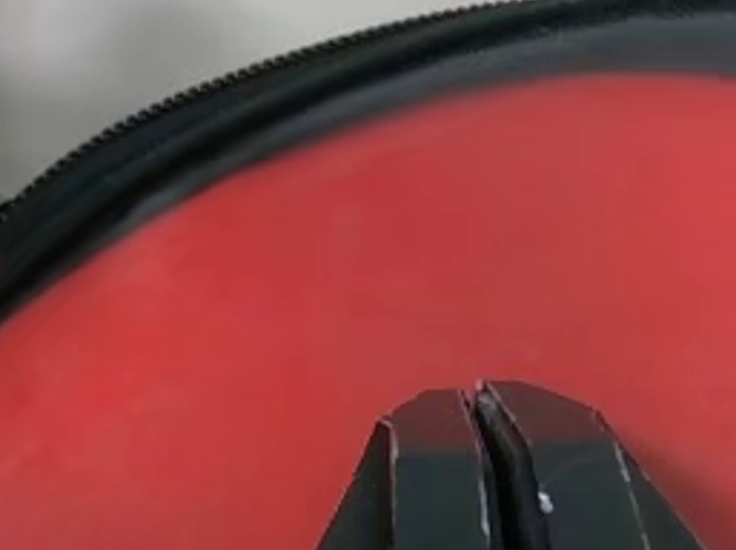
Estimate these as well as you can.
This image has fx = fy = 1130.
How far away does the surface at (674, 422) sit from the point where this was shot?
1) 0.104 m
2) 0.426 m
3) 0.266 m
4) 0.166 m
1) 0.104 m

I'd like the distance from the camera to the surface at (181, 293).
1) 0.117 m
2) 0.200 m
1) 0.117 m

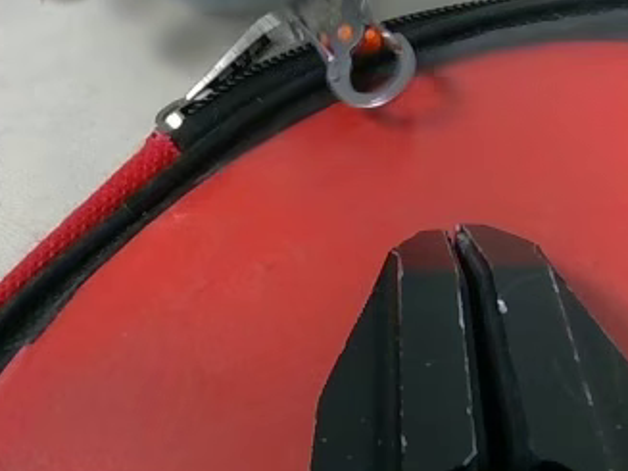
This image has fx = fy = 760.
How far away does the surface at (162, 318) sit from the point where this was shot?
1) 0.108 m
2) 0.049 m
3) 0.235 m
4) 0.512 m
1) 0.108 m

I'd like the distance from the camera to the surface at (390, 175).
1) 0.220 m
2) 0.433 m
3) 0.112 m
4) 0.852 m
3) 0.112 m

